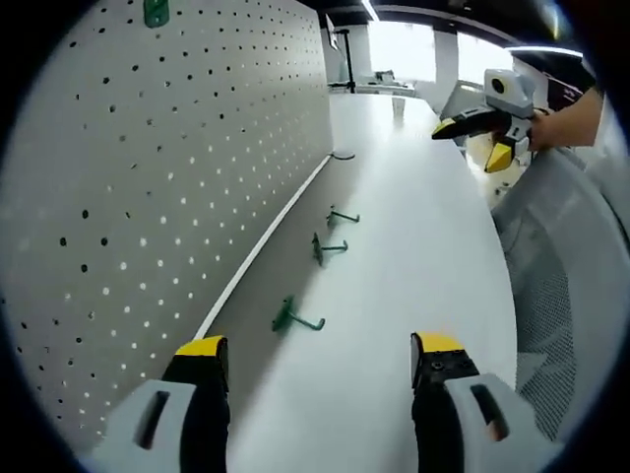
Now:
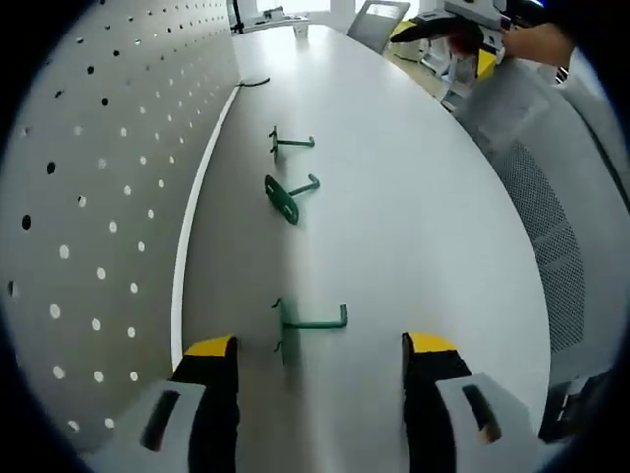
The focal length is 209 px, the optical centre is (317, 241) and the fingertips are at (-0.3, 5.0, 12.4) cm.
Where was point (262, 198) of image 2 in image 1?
[309, 245]
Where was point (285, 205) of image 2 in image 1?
[319, 253]
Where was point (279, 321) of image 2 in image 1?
[284, 310]
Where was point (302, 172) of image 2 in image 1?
[341, 238]
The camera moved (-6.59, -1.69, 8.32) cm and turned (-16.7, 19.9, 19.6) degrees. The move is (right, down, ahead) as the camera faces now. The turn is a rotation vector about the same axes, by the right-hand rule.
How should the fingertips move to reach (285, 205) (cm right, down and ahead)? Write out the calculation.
In image 1: (319, 253)
Lens distortion: small
Without the rotation = (319, 253) rotated by (16.7, -19.9, -19.6) degrees = (237, 202)
Parallax in x = 237 - 285 = -48 px
Pixels from centre = 237 - 317 = -80 px
Depth = (focal length * move right - pixels from centre * move ahead) / parallax = (209 * (-6.59) - (-80) * 8.32) / (-48) = (-1377.31 - (-665.6)) / (-48) = -711.71 / (-48) = 14.8 cm
Right of the camera = (x - centre x) * depth / focal length = (285 - 317) * 14.8 / 209 = -2.3 cm
Down from the camera = (y - centre y) * depth / focal length = (205 - 241) * 14.8 / 209 = -2.5 cm
Offset = (right, down, depth) - fingertips = (-2.3, -2.5, 14.8) - (-0.3, 5.0, 12.4) = (-2.0, -7.5, 2.4) cm
Between the fingers? no
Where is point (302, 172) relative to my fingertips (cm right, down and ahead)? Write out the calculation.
In image 1: (341, 238)
Lens distortion: small
Without the rotation = (341, 238) rotated by (16.7, -19.9, -19.6) degrees = (254, 179)
Parallax in x = 254 - 302 = -48 px
Pixels from centre = 254 - 317 = -63 px
Depth = (focal length * move right - pixels from centre * move ahead) / parallax = (209 * (-6.59) - (-63) * 8.32) / (-48) = (-1377.31 - (-524.16)) / (-48) = -853.15 / (-48) = 17.8 cm
Right of the camera = (x - centre x) * depth / focal length = (302 - 317) * 17.8 / 209 = -1.3 cm
Down from the camera = (y - centre y) * depth / focal length = (172 - 241) * 17.8 / 209 = -5.9 cm
Offset = (right, down, depth) - fingertips = (-1.3, -5.9, 17.8) - (-0.3, 5.0, 12.4) = (-1.0, -10.9, 5.4) cm
Between the fingers? no
